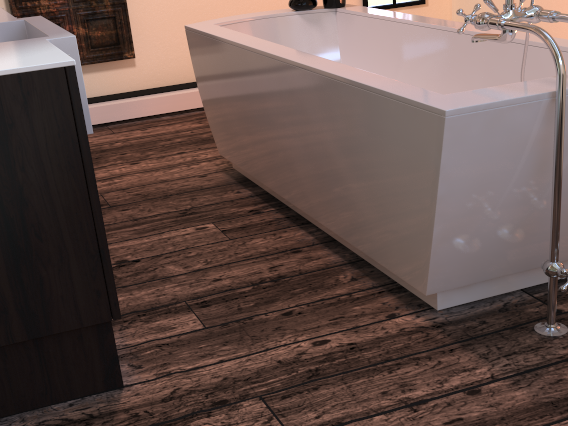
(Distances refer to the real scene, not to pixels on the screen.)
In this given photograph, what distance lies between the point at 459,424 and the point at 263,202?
171 cm

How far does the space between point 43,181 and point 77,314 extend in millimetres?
353

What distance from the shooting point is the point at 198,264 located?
3.01 m

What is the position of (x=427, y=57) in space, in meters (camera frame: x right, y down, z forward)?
(0.55, -0.60, 3.42)

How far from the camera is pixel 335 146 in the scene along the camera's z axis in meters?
2.70

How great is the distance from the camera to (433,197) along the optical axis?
87.3 inches

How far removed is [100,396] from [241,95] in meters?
1.51

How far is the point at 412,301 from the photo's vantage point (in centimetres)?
263

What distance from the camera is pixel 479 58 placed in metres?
3.12

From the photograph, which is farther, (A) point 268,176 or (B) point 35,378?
(A) point 268,176

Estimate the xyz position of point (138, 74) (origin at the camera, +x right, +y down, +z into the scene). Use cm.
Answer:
(-87, -83, 527)

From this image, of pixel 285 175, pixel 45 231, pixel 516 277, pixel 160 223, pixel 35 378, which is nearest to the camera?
pixel 45 231

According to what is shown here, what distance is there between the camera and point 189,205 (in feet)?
11.8

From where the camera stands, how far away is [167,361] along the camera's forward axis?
2389 millimetres

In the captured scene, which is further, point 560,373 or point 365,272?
point 365,272

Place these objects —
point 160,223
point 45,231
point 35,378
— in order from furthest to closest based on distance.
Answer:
point 160,223, point 35,378, point 45,231

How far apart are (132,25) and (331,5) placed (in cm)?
159

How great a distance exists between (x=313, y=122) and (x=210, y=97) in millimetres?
1092

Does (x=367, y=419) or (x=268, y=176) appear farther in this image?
(x=268, y=176)

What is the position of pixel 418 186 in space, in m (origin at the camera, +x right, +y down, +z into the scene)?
(0.34, -0.07, 2.27)

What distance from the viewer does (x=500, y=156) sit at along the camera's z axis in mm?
2205

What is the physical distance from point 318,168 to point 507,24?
0.83m

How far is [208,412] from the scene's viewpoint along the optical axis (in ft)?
7.02
